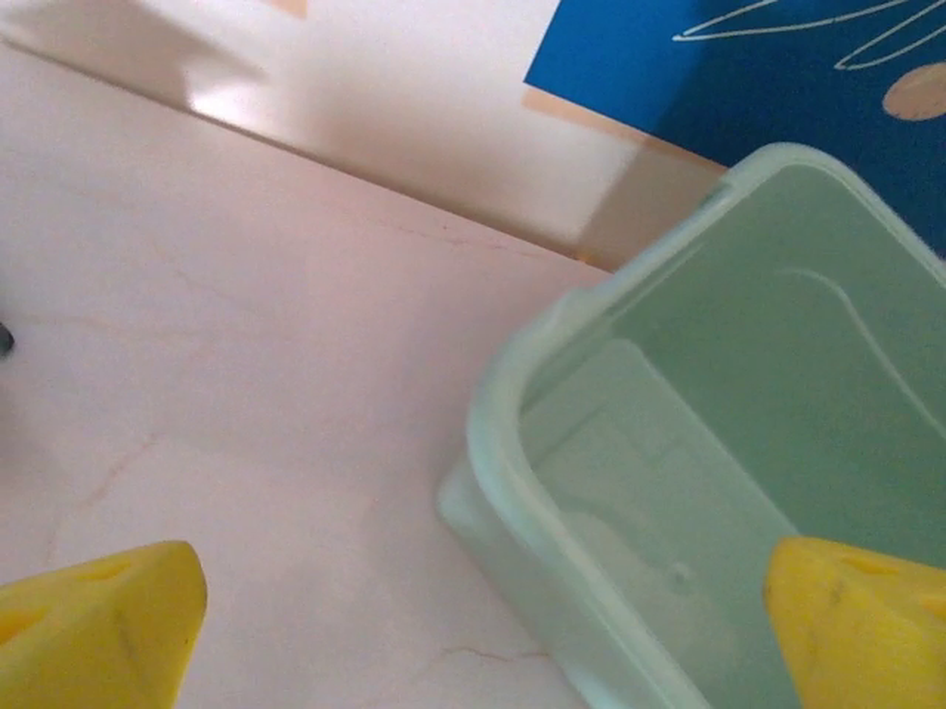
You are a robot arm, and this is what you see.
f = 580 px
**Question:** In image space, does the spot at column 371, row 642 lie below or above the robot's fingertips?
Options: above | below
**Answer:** below

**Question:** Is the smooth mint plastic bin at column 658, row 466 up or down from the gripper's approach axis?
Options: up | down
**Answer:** down

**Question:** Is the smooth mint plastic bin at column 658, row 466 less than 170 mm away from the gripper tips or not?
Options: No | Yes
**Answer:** No

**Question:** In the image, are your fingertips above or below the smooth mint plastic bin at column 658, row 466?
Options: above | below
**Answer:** below

